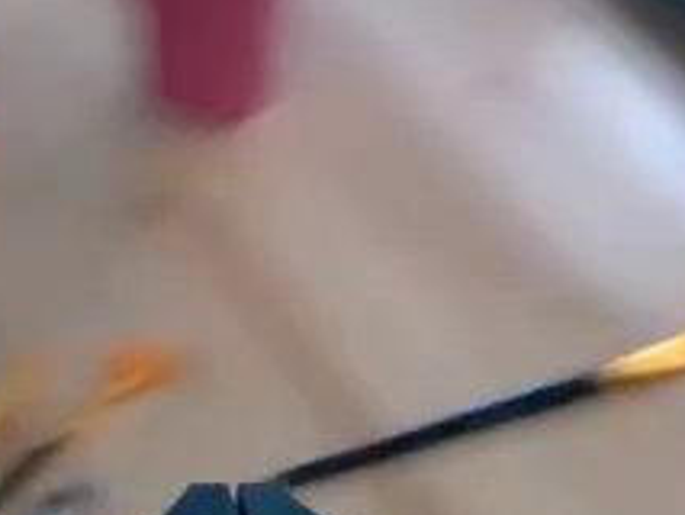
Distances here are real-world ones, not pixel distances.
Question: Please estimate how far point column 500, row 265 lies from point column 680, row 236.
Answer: Approximately 0.072 metres.

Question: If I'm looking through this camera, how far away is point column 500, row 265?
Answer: It's about 0.416 metres away.

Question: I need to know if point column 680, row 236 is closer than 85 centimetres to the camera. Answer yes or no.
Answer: yes

